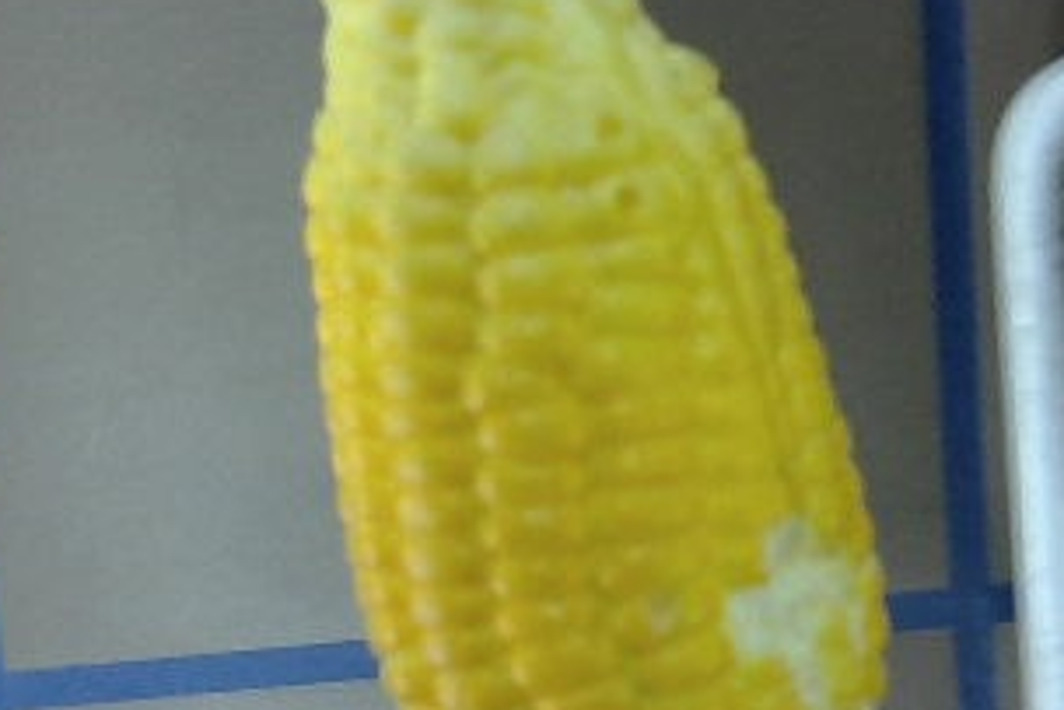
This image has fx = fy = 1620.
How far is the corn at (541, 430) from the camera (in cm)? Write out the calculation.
Actual size ≈ 4.1 cm
Edge pixels: (338, 482), (823, 360)
Apparent size = √((823 − 338)² + (482 − 360)²) = 500 px
Depth = focal length × actual size / apparent size = 1620 × 4.1 / 500 = 13.3 cm
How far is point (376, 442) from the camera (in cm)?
12.9
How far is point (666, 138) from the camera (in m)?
0.128
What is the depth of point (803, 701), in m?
0.126
